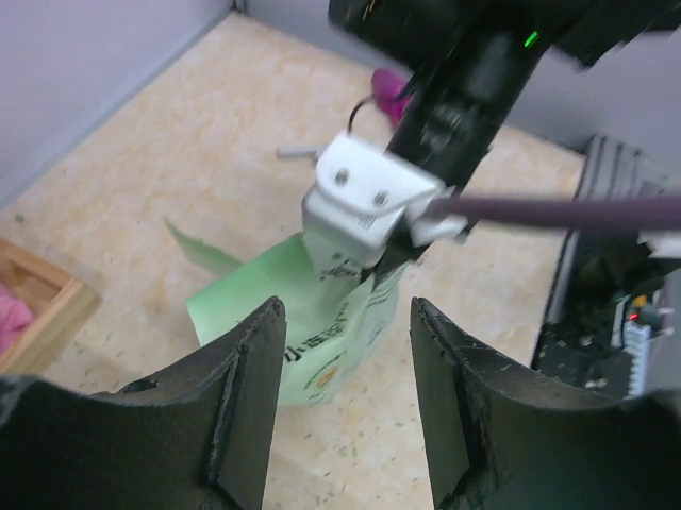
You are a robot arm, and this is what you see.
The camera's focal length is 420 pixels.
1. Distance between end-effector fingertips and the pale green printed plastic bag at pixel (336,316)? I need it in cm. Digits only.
16.5
